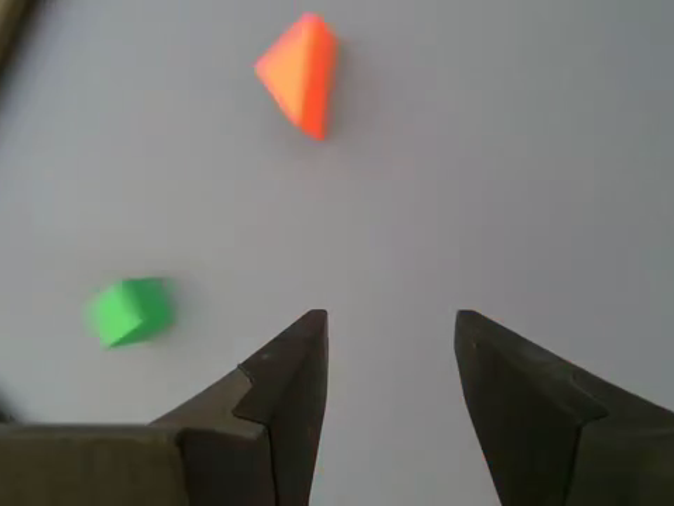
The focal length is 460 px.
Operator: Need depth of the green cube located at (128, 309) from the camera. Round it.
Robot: Maybe 10 inches.
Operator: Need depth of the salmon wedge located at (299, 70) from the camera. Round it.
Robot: Maybe 9 inches.
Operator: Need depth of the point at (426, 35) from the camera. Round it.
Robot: Maybe 10 inches.
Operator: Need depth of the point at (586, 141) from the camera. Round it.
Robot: Maybe 8 inches.
